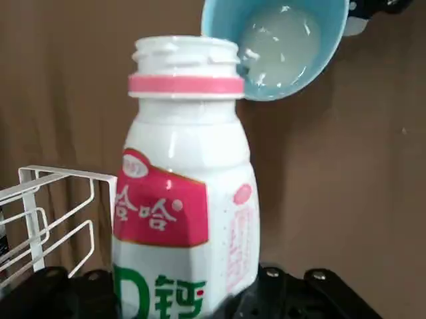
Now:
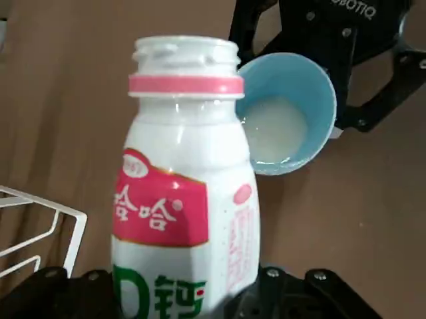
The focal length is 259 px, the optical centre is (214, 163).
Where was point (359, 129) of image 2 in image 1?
[389, 11]
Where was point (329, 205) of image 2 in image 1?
[359, 115]
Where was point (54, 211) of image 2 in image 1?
[88, 179]
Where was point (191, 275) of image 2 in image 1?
moved
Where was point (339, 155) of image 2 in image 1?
[365, 54]
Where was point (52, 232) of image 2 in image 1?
[93, 198]
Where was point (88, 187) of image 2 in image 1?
[110, 150]
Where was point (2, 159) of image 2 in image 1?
[32, 141]
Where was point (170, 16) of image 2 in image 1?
out of view
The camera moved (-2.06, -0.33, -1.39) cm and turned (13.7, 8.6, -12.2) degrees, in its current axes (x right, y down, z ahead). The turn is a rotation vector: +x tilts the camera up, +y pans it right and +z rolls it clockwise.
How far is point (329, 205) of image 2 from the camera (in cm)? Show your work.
Same point in image 1: (359, 115)
Lens distortion: small
Corrected for the turn = (359, 115) rotated by (-13.7, -8.6, 12.2) degrees = (311, 204)
Shift in x = 311 - 329 = -18 px
Pixels from centre = 311 - 214 = 97 px
Depth = (focal length × move right - pixels from centre × move ahead) / shift = (259 × (-2.06) - 97 × (-1.39)) / (-18) = (-533.54 - (-134.83)) / (-18) = -398.71 / (-18) = 22.2 cm
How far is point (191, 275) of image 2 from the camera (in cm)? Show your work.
Same point in image 1: it moved, so can't triangulate
Depth by eye ≈ 8.1 cm
